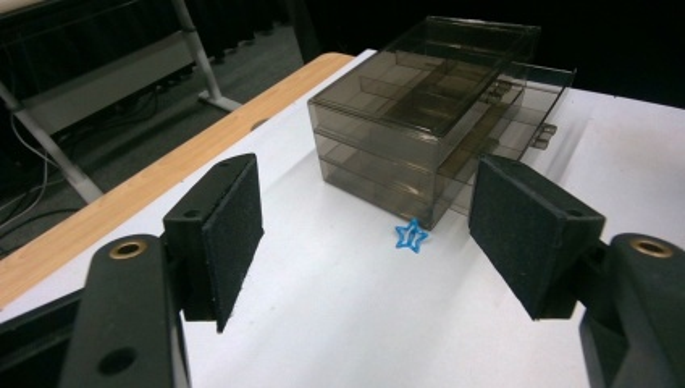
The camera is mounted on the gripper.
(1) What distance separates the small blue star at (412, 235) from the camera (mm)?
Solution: roughly 329 millimeters
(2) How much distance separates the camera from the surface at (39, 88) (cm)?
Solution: roughly 166.5 centimeters
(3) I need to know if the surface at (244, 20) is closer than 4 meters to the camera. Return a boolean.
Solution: true
